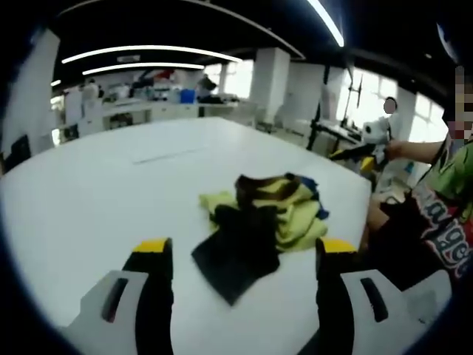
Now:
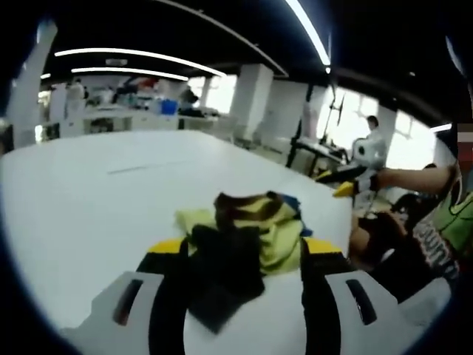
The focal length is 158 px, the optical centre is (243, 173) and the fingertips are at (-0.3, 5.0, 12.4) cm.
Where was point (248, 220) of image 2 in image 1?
[267, 199]
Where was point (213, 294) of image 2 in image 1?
[232, 269]
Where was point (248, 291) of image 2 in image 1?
[264, 267]
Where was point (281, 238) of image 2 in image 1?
[298, 217]
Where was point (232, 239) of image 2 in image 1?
[251, 218]
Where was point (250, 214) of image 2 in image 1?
[269, 194]
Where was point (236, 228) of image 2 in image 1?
[255, 208]
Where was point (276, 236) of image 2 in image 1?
[292, 215]
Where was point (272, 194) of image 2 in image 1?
[290, 175]
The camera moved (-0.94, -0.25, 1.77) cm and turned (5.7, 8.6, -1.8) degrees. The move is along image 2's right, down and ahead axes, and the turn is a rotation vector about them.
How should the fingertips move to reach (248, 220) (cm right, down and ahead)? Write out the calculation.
Match in image 1: (267, 199)
Lens distortion: small
Without the rotation = (267, 199) rotated by (-5.7, -8.6, 1.8) degrees = (242, 215)
Parallax in x = 242 - 248 = -6 px, too small to triangulate
Depth by eye ~ 23.3 cm
Right of the camera ~ 0.9 cm
Down from the camera ~ 7.1 cm
Offset = (right, down, depth) - fingertips = (0.9, 7.1, 23.3) - (-0.3, 5.0, 12.4) = (1.2, 2.1, 10.9) cm
If I closed now, would that point be between the fingertips? no
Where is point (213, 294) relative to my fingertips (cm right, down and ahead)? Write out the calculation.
Match in image 1: (232, 269)
Lens distortion: too large to triangulate
Depth by eye ~ 14.9 cm
Right of the camera ~ -3.6 cm
Down from the camera ~ 14.9 cm
Offset = (right, down, depth) - fingertips = (-3.6, 14.9, 14.9) - (-0.3, 5.0, 12.4) = (-3.3, 9.9, 2.5) cm
If I closed now, would that point be between the fingertips? no
